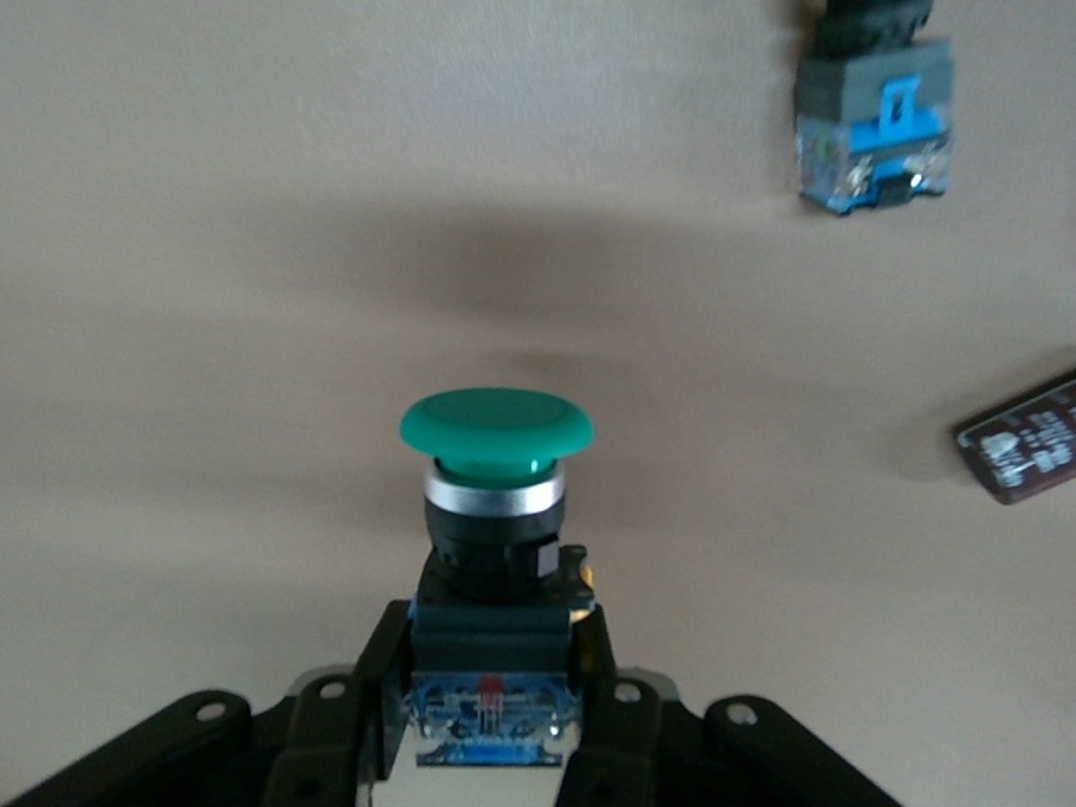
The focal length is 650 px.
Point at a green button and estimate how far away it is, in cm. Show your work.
Pixel: (496, 429)
Edges: (400, 427), (591, 439)
Span in pixels = sqrt((591 - 400)^2 + (439 - 427)^2) = 191 px
True span ≈ 4.1 cm
Distance = focal length * true span / span in pixels = 650 * 4.1 / 191 = 14.0 cm
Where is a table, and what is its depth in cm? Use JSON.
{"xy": [807, 555], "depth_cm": 26.3}
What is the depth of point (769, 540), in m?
0.260
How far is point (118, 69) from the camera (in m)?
0.194
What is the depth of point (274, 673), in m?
0.290
